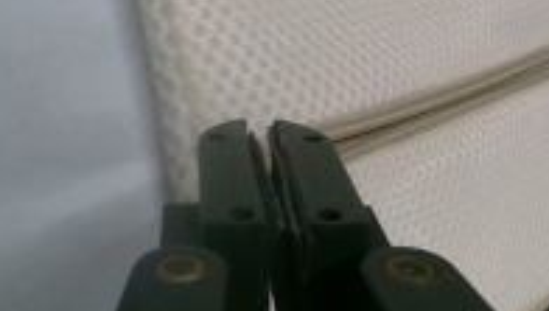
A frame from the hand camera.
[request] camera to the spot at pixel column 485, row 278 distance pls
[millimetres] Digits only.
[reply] 222
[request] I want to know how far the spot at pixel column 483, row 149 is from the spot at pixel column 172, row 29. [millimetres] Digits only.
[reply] 136
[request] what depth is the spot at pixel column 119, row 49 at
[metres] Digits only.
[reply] 0.136
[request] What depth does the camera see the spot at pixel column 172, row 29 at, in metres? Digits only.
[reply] 0.145
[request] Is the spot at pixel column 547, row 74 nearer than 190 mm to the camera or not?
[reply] no
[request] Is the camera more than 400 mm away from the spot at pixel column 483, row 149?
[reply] no
